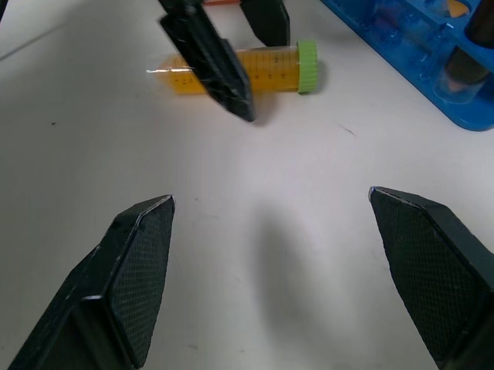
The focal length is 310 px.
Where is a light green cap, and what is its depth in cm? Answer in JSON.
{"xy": [307, 49], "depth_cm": 19.7}
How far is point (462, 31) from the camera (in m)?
0.183
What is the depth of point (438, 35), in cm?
19.2
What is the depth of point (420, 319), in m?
0.074
